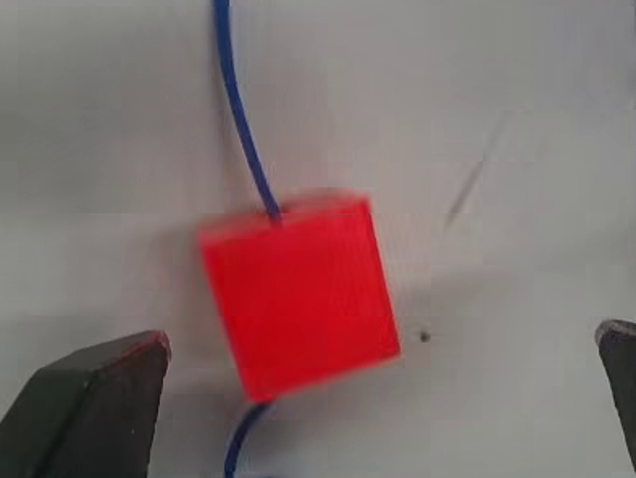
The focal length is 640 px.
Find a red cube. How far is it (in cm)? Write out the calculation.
Pixel: (297, 281)
Endpoints: (282, 215), (322, 380)
Apparent size = sqrt((322 - 282)^2 + (380 - 215)^2) = 170 px
True size: about 2.8 cm
Depth = focal length * true size / apparent size = 640 * 2.8 / 170 = 10.5 cm
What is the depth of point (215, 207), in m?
0.115
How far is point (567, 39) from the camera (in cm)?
12.3
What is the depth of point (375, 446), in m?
0.133
